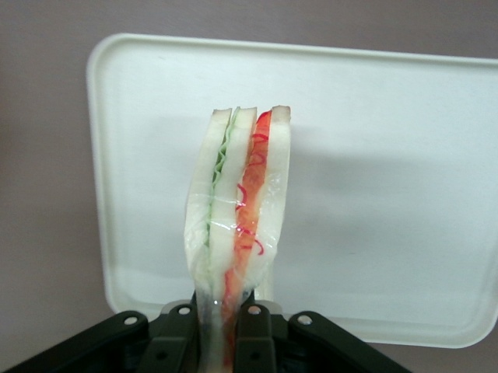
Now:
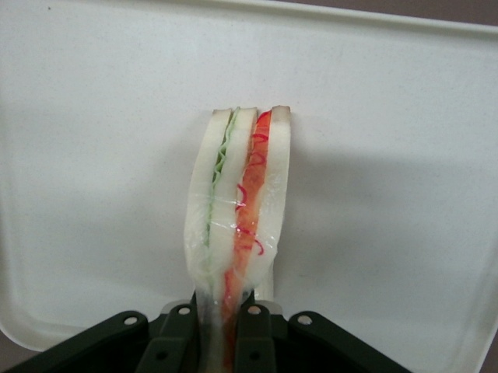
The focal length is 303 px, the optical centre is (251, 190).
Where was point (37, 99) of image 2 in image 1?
[152, 126]
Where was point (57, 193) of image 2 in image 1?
[162, 198]
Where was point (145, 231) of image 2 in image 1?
hidden
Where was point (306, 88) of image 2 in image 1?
[359, 110]
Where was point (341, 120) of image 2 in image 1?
[386, 132]
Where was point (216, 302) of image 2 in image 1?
moved
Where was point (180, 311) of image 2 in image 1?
on the gripper
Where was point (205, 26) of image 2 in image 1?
[284, 67]
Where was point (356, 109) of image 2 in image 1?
[397, 124]
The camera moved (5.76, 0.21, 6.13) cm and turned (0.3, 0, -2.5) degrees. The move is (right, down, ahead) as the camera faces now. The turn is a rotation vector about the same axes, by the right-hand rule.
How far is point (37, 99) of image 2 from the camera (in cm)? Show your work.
In image 1: (152, 126)
Lens distortion: small
Without the rotation = (152, 126) rotated by (-0.3, 0, 2.5) degrees = (155, 123)
Disparity in x = 155 − 37 = 118 px
Pixels from centre = 155 − 251 = -96 px
Depth = (focal length × move right − pixels from centre × move ahead) ÷ disparity = (303 × 5.76 − (-96) × 6.13) ÷ 118 = (1745.28 − (-588.48)) ÷ 118 = 2333.76 ÷ 118 = 19.8 cm
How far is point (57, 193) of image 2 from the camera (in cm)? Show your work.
In image 1: (162, 198)
Lens distortion: small
Without the rotation = (162, 198) rotated by (-0.3, 0, 2.5) degrees = (162, 196)
Disparity in x = 162 − 57 = 105 px
Pixels from centre = 162 − 251 = -89 px
Depth = (focal length × move right − pixels from centre × move ahead) ÷ disparity = (303 × 5.76 − (-89) × 6.13) ÷ 105 = (1745.28 − (-545.57)) ÷ 105 = 2290.85 ÷ 105 = 21.8 cm
